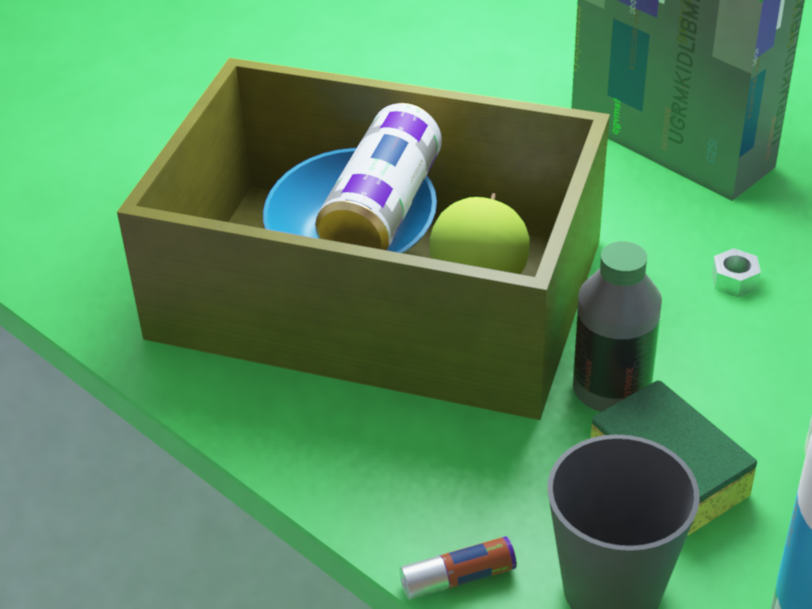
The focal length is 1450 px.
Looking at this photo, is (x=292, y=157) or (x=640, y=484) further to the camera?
(x=292, y=157)

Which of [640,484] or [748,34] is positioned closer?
[640,484]

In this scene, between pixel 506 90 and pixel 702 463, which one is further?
pixel 506 90

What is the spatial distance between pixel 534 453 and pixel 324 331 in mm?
167

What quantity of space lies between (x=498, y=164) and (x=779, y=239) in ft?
0.755

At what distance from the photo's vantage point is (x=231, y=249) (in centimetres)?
97.7

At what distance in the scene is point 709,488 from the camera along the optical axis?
35.49 inches

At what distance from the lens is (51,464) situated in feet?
7.220

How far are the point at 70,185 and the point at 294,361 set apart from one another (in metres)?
0.303

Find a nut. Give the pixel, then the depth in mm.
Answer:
(733,266), 1099 mm

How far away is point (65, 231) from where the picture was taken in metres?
1.165

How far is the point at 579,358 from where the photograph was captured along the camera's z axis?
986mm

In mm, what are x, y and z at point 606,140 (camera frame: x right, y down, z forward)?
(147, -120, 1063)

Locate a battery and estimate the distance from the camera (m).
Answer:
(457, 567), 0.880 m

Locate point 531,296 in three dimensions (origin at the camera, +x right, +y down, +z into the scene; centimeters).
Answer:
(8.0, -0.5, 92.2)

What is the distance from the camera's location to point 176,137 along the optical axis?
1050mm

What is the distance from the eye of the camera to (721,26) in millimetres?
1083

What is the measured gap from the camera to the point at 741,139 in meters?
1.127

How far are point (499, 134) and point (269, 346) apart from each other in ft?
0.775
